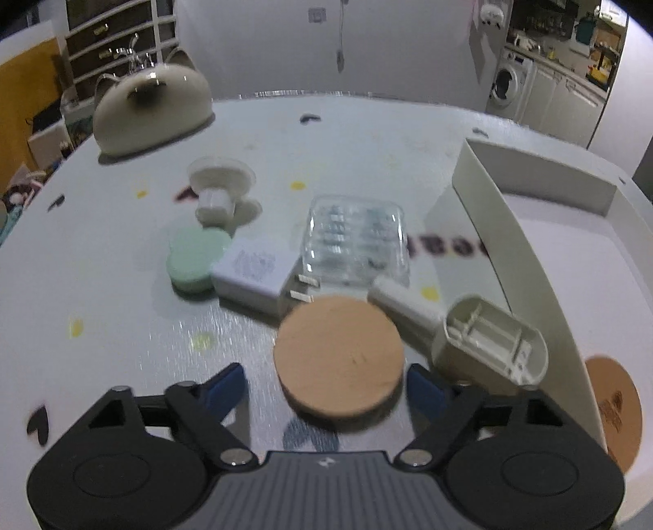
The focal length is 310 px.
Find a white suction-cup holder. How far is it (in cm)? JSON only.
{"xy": [220, 181], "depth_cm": 20.0}
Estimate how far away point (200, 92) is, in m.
0.303
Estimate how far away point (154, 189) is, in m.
0.255
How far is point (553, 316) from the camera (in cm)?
13.6
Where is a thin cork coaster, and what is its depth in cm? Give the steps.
Pixel: (338, 352)
Edges: (280, 381), (397, 332)
Size in pixels = sqrt((397 - 280)^2 + (381 - 332)^2) = 127 px
Real size ≈ 6.5 cm
Distance = focal length * real size / size in pixels = 310 * 6.5 / 127 = 15.9 cm
